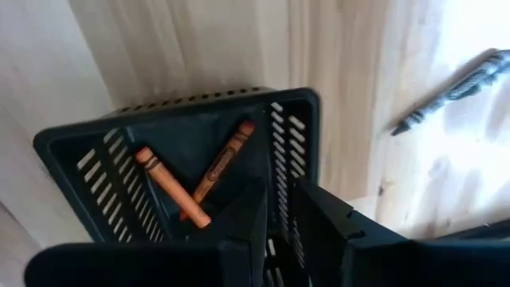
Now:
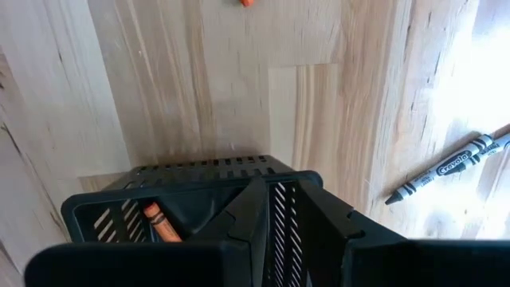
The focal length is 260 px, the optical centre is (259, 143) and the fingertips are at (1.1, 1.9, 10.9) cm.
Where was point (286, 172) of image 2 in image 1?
[281, 91]
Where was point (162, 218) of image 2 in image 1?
[156, 162]
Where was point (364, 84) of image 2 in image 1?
out of view
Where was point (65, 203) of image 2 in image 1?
[37, 138]
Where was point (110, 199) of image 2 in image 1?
[88, 132]
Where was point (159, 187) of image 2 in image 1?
[142, 115]
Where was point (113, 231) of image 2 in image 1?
[103, 173]
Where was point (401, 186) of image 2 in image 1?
[408, 115]
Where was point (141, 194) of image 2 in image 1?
[122, 124]
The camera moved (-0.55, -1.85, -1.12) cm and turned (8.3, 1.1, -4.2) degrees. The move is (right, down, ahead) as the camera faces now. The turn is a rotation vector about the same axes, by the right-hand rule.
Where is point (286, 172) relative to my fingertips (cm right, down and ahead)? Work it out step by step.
Same point in image 1: (281, 91)
Lens distortion: small
Without the rotation = (281, 91) rotated by (-8.3, -1.1, 4.2) degrees = (278, 131)
Shift in y = 131 - 172 = -41 px
Pixels from centre = 131 - 143 = -12 px
Depth = (focal length * move down - pixels from centre * move ahead) / shift = (260 * (-1.85) - (-12) * (-1.12)) / (-41) = (-481 - 13.44) / (-41) = -494.44 / (-41) = 12.1 cm
Right of the camera = (x - centre x) * depth / focal length = (286 - 259) * 12.1 / 260 = 1.3 cm
Down from the camera = (y - centre y) * depth / focal length = (172 - 143) * 12.1 / 260 = 1.3 cm
From the fingertips = (right, down, depth) - fingertips = (1.3, 1.3, 12.1) - (1.1, 1.9, 10.9) = (0.2, -0.6, 1.2) cm
Would closing now pinch that exact spot? maybe
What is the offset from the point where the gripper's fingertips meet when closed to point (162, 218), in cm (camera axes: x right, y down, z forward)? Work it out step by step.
Same point in image 1: (156, 162)
Lens distortion: small
Without the rotation = (156, 162) rotated by (-8.3, -1.1, 4.2) degrees = (146, 193)
Shift in y = 193 - 218 = -25 px
Pixels from centre = 193 - 143 = 50 px
Depth = (focal length * move down - pixels from centre * move ahead) / shift = (260 * (-1.85) - 50 * (-1.12)) / (-25) = (-481 - (-56)) / (-25) = -425 / (-25) = 17.0 cm
Right of the camera ≈ -6.5 cm
Down from the camera ≈ 5.0 cm
From the fingertips = (right, down, depth) - fingertips = (-6.5, 5.0, 17.0) - (1.1, 1.9, 10.9) = (-7.6, 3.1, 6.1) cm
Would closing now pinch that exact spot? no
